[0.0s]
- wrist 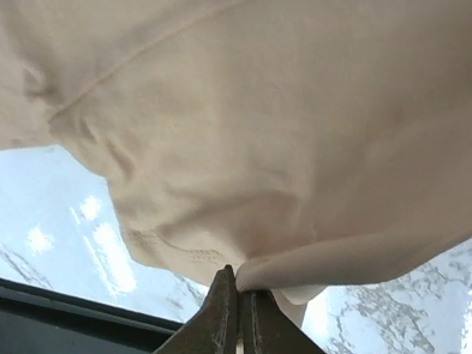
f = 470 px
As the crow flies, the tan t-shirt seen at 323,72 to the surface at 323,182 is 4 centimetres.
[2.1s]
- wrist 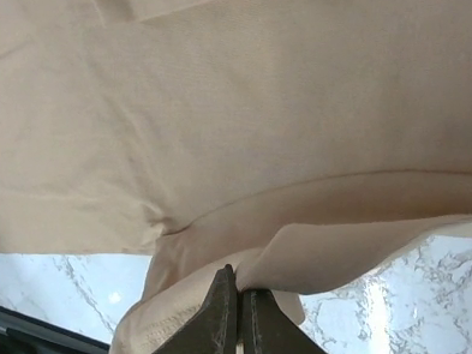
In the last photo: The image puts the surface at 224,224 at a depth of 25 centimetres.
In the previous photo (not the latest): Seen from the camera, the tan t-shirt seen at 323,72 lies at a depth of 15 centimetres.
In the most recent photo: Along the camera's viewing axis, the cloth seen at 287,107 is 20 centimetres out.
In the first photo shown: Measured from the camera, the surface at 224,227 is 20 centimetres away.
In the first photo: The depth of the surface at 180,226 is 21 centimetres.
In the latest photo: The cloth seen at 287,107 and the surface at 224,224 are 7 centimetres apart.
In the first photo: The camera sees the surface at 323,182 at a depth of 17 centimetres.
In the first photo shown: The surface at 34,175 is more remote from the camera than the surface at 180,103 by 7 centimetres.
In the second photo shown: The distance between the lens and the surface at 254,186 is 23 centimetres.
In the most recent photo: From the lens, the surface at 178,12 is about 21 centimetres away.
